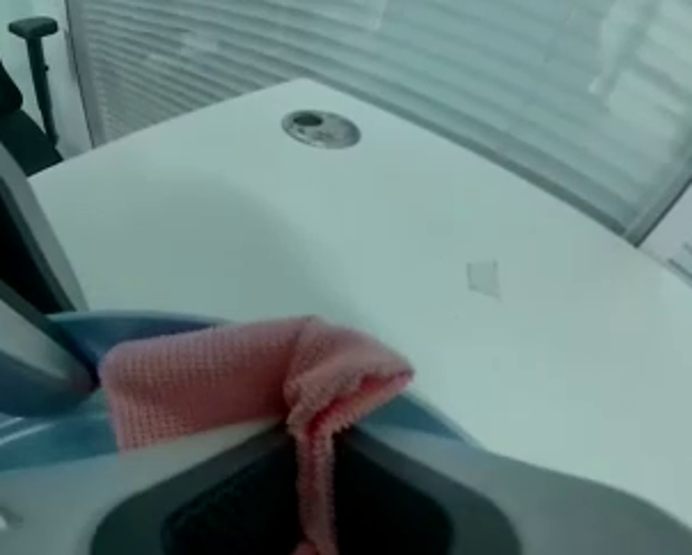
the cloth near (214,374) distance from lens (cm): 11.0
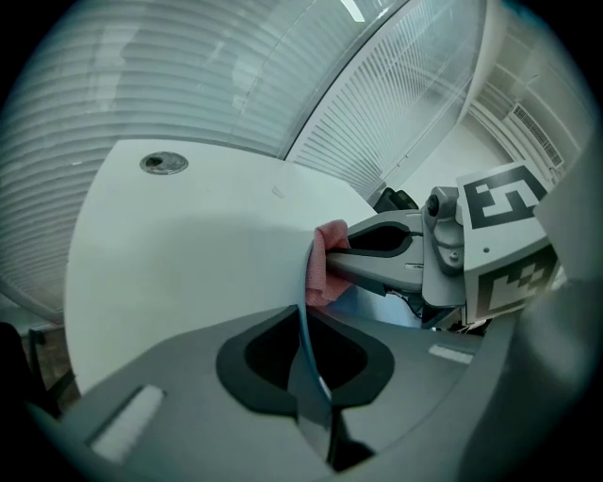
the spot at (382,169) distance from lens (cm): 90.6
